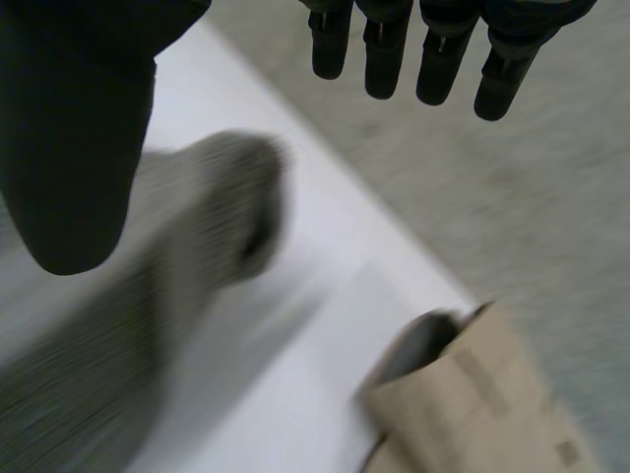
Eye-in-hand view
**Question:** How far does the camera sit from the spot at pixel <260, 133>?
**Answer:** 487 millimetres

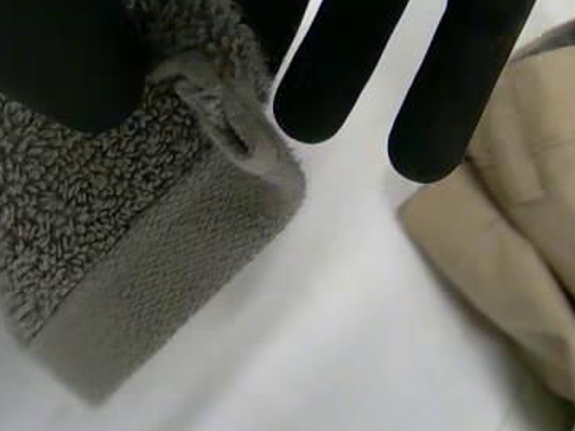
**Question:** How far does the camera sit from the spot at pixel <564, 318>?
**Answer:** 260 millimetres

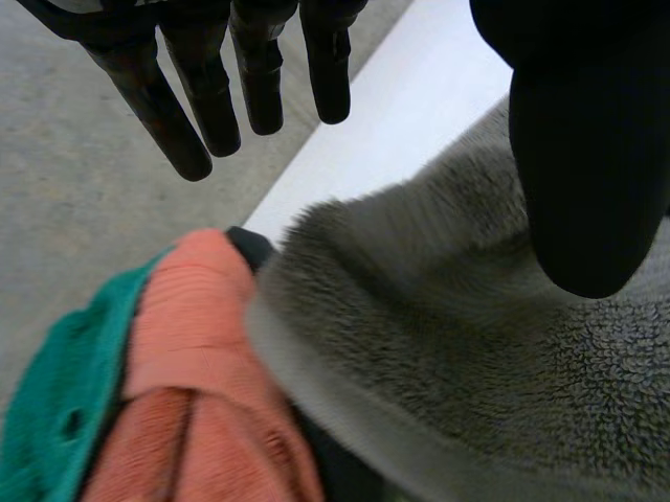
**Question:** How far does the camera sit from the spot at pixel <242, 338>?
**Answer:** 165 millimetres

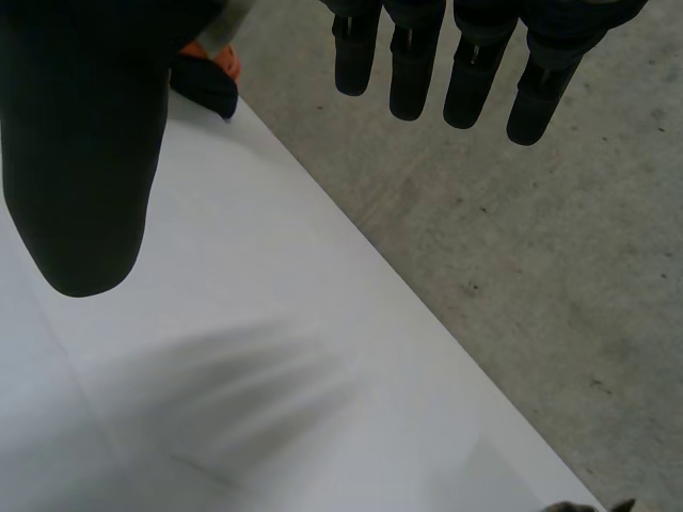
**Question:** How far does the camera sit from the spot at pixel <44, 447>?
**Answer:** 170 millimetres

